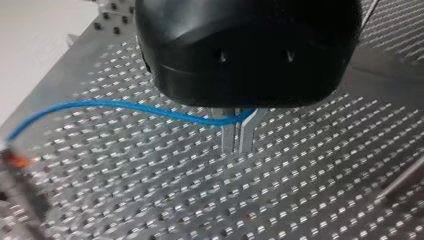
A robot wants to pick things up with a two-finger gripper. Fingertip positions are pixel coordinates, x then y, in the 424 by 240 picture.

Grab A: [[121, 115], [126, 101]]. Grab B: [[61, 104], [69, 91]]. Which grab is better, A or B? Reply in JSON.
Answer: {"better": "A", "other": "misses"}

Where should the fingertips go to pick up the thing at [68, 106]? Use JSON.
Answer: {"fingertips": [[122, 116], [127, 101]]}

